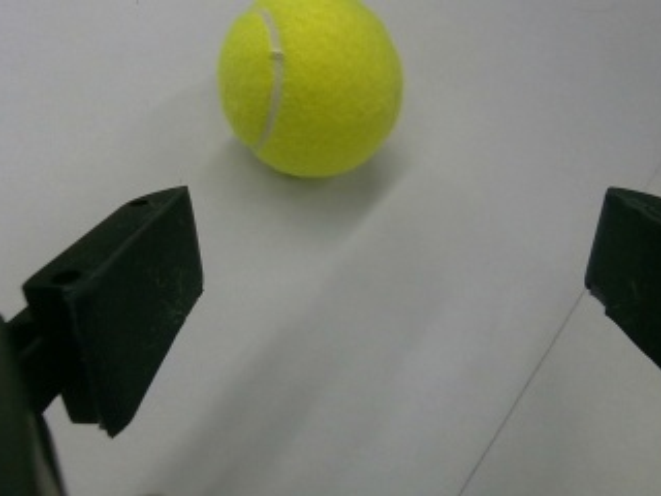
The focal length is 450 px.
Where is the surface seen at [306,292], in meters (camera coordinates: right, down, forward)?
(-0.008, 0.016, 0.161)

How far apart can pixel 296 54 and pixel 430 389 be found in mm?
114

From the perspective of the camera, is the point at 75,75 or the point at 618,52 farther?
the point at 618,52

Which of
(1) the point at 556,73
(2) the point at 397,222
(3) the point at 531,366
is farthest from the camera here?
(1) the point at 556,73

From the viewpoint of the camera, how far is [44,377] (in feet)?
0.220

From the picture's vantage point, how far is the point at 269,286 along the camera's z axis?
0.161 meters

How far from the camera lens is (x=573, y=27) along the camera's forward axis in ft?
0.858

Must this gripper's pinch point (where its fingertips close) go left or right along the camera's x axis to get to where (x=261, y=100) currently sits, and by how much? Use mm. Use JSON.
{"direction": "left", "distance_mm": 35}

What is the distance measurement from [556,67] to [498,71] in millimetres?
37

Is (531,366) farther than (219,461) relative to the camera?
Yes

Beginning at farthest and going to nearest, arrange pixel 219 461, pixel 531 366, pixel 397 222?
pixel 397 222
pixel 531 366
pixel 219 461

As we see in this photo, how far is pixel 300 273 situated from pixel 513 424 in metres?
0.089

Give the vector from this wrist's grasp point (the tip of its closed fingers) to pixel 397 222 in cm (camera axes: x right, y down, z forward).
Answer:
(1.4, -0.6, 7.1)

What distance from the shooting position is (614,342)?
16.1 cm

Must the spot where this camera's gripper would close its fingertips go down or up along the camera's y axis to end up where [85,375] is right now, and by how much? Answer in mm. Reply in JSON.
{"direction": "down", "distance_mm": 23}

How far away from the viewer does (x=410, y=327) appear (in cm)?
15.7

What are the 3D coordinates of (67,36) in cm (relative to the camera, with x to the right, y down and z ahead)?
(-12.3, -9.9, 21.9)

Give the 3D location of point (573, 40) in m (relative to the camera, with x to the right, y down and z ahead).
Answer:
(0.145, -0.124, 0.255)

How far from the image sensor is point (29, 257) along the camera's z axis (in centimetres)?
16.1

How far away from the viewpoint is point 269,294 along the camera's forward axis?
0.523 feet

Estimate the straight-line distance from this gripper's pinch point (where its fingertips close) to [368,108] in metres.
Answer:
0.055

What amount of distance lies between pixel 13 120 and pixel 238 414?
0.497 ft

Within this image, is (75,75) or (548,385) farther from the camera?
(75,75)

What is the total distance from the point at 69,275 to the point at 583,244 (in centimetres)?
18.4

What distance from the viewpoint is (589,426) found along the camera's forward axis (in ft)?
0.475

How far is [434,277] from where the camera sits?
0.167 m
